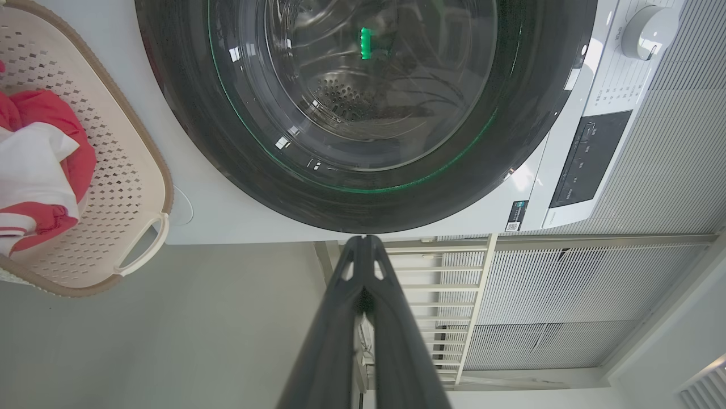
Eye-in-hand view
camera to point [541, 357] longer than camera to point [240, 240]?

yes

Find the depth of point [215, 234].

0.51 meters

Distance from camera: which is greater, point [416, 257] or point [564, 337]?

point [564, 337]

